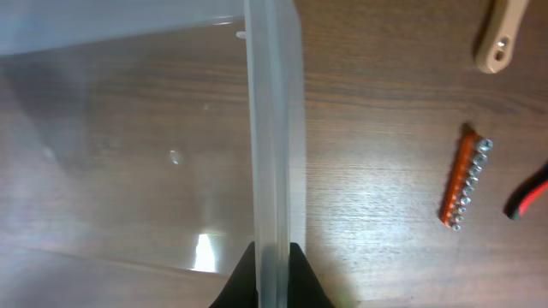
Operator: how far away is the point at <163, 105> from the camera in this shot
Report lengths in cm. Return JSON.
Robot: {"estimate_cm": 27.8}
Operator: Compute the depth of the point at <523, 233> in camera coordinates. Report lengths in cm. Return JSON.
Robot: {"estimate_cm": 38.1}
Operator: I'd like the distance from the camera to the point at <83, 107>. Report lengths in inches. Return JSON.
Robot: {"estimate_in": 10.7}
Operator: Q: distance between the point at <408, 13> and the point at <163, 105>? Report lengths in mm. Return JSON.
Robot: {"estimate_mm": 258}
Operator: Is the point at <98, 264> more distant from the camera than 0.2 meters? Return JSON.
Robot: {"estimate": true}
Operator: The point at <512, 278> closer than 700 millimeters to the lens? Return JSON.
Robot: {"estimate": true}
